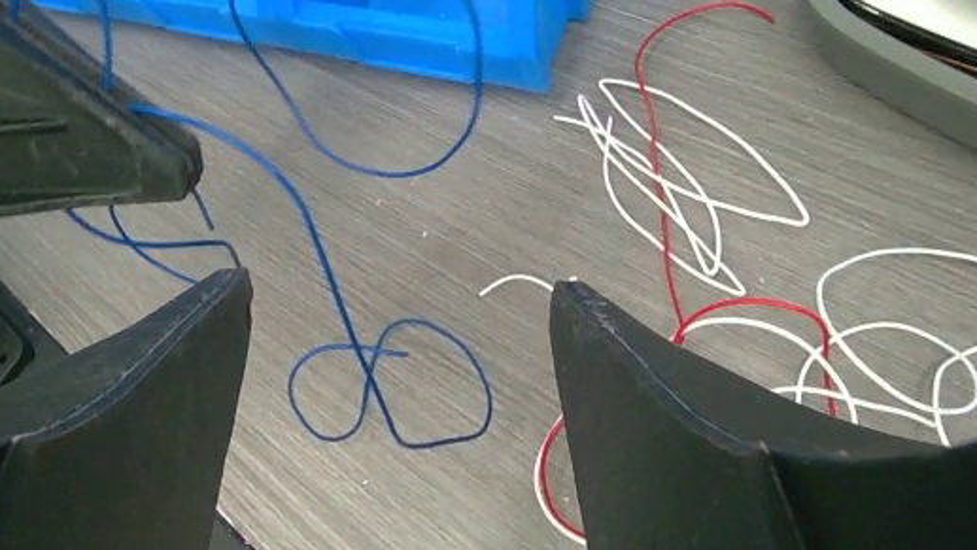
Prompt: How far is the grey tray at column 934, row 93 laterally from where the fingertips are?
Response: 19.8 cm to the right

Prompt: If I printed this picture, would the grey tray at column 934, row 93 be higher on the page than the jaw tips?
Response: Yes

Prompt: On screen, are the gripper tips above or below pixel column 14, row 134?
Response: Below

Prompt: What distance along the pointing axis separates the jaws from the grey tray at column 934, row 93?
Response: Roughly 12.7 cm

